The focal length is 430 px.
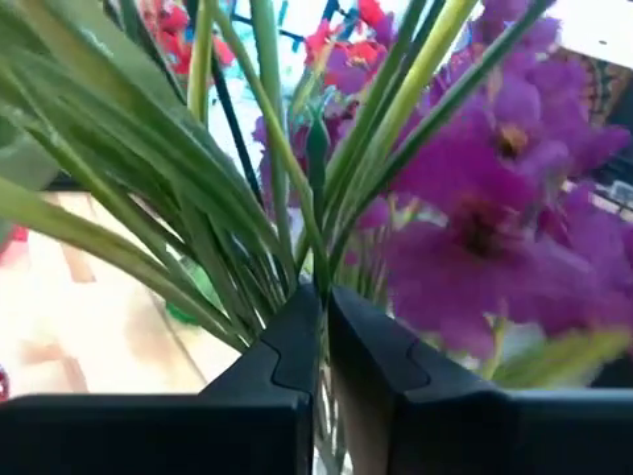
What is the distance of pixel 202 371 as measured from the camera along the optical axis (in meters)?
0.40

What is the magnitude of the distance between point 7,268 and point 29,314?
0.240 feet

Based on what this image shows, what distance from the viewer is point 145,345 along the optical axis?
0.40m

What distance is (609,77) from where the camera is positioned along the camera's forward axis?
156.14 inches

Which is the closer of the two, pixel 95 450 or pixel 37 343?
pixel 95 450

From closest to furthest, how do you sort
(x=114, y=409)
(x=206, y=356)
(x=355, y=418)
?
1. (x=114, y=409)
2. (x=355, y=418)
3. (x=206, y=356)

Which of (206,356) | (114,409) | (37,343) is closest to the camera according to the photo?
(114,409)

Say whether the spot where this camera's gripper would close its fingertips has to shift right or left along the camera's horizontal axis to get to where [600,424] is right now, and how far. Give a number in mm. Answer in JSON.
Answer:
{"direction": "right", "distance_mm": 19}

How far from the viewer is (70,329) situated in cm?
37.8

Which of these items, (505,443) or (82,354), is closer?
(505,443)

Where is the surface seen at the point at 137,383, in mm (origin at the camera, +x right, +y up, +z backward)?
(-154, -125, -358)

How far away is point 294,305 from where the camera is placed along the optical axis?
0.09 metres

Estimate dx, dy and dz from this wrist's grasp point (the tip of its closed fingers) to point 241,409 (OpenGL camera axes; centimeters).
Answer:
(-1.0, 0.4, 7.6)

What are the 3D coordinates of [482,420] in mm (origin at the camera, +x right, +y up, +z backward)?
(16, -17, -42)

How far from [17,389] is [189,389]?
0.433ft

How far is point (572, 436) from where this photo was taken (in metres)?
0.04

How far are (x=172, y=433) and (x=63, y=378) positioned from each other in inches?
14.69

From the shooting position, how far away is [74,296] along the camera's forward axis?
415 millimetres

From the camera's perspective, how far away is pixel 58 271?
438 millimetres

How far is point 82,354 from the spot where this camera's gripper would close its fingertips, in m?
0.34

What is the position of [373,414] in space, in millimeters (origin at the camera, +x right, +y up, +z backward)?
(9, -29, -71)

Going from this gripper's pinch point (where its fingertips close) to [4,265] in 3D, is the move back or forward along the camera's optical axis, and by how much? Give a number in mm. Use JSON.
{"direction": "forward", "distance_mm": 304}

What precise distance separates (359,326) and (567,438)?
0.05 m

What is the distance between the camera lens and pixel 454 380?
0.206ft

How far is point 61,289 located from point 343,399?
42.0 cm

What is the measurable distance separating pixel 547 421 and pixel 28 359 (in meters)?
0.41

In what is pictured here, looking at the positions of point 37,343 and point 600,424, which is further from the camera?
point 37,343
